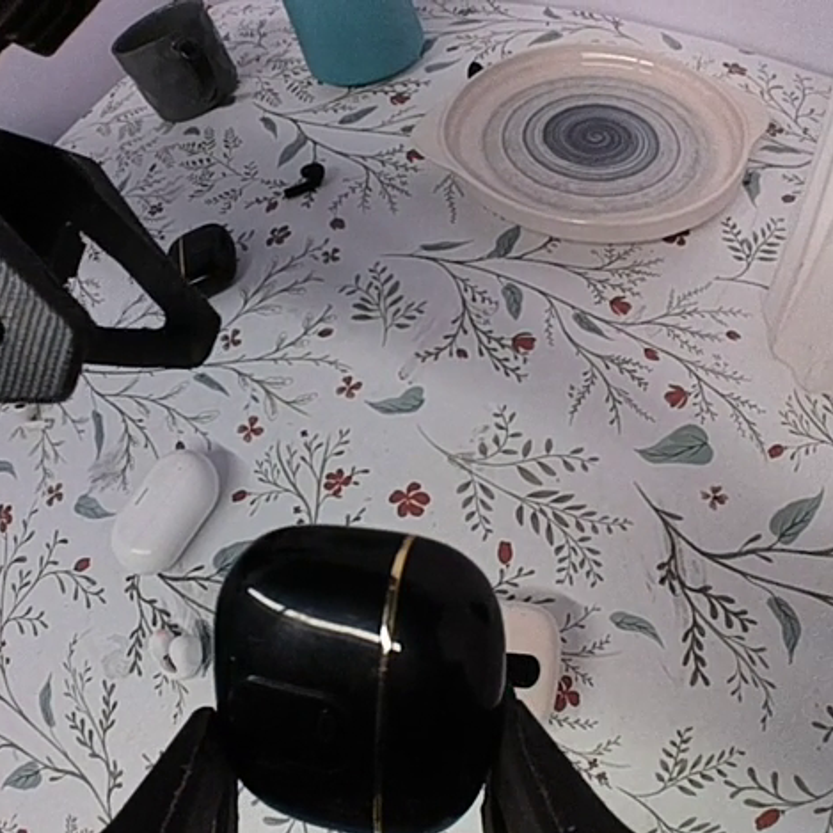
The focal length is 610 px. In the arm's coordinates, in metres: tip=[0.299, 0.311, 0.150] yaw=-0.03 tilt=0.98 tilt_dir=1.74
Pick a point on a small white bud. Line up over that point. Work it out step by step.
Small white bud: at (182, 649)
Where the gripper would land: (360, 732)
Gap right in the picture: about -0.119 m
Gap up in the picture: about 0.036 m
Picture right, in the arm's axes = (cos(yaw), sin(yaw)) = (cos(-0.03), sin(-0.03)) = (1.000, -0.030)
Picture up, in the arm's axes = (-sin(yaw), cos(yaw)) = (0.030, 1.000)
Move = gap right * picture right + gap up * picture up = -0.119 * (1.000, -0.030) + 0.036 * (0.030, 1.000) = (-0.118, 0.040) m
Goal = tip + move = (0.299, 0.311) + (-0.118, 0.040) = (0.181, 0.351) m
Length of the move = sqrt((-0.118)^2 + 0.040^2) = 0.125 m
Lined up already (within 0.02 m)? 0.125 >= 0.02, so no
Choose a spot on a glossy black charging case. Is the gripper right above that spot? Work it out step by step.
Glossy black charging case: at (359, 702)
Where the gripper would land: (360, 732)
Gap right in the picture: about 0.007 m
Gap up in the picture: about 0.003 m
Picture right, in the arm's axes = (cos(yaw), sin(yaw)) = (cos(-0.03), sin(-0.03)) = (1.000, -0.030)
Picture up, in the arm's axes = (-sin(yaw), cos(yaw)) = (0.030, 1.000)
Move = gap right * picture right + gap up * picture up = 0.007 * (1.000, -0.030) + 0.003 * (0.030, 1.000) = (0.007, 0.003) m
Goal = tip + move = (0.299, 0.311) + (0.007, 0.003) = (0.306, 0.314) m
Length of the move = sqrt(0.007^2 + 0.003^2) = 0.008 m
Lined up (within 0.02 m)? 0.008 < 0.02, so yes
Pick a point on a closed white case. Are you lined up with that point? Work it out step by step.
Closed white case: at (164, 512)
Where the gripper would land: (360, 732)
Gap right in the picture: about -0.128 m
Gap up in the picture: about 0.098 m
Picture right, in the arm's axes = (cos(yaw), sin(yaw)) = (cos(-0.03), sin(-0.03)) = (1.000, -0.030)
Picture up, in the arm's axes = (-sin(yaw), cos(yaw)) = (0.030, 1.000)
Move = gap right * picture right + gap up * picture up = -0.128 * (1.000, -0.030) + 0.098 * (0.030, 1.000) = (-0.125, 0.102) m
Goal = tip + move = (0.299, 0.311) + (-0.125, 0.102) = (0.174, 0.413) m
Length of the move = sqrt((-0.125)^2 + 0.102^2) = 0.161 m
Lined up (within 0.02 m)? 0.161 >= 0.02, so no
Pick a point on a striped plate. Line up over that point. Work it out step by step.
Striped plate: at (599, 114)
Where the gripper would land: (360, 732)
Gap right in the picture: about 0.129 m
Gap up in the picture: about 0.324 m
Picture right, in the arm's axes = (cos(yaw), sin(yaw)) = (cos(-0.03), sin(-0.03)) = (1.000, -0.030)
Picture up, in the arm's axes = (-sin(yaw), cos(yaw)) = (0.030, 1.000)
Move = gap right * picture right + gap up * picture up = 0.129 * (1.000, -0.030) + 0.324 * (0.030, 1.000) = (0.139, 0.320) m
Goal = tip + move = (0.299, 0.311) + (0.139, 0.320) = (0.438, 0.631) m
Length of the move = sqrt(0.139^2 + 0.320^2) = 0.349 m
Lined up already (within 0.02 m)? 0.349 >= 0.02, so no
